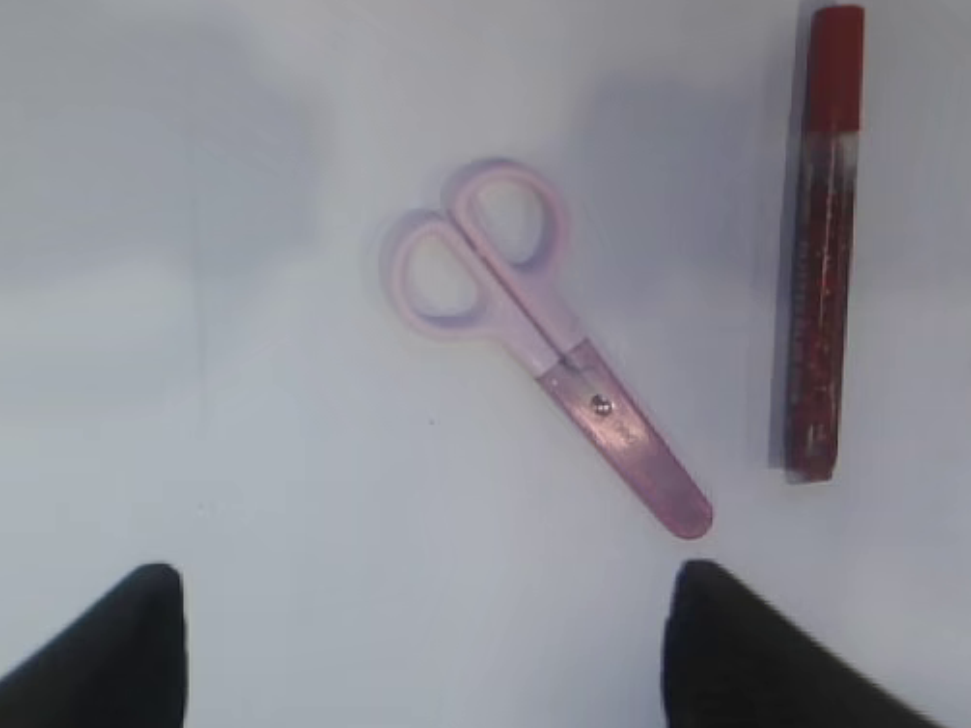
The approach-axis offset between the TCP and the scissors is 14.8 cm.
Relative to the gripper, the scissors is on the right.
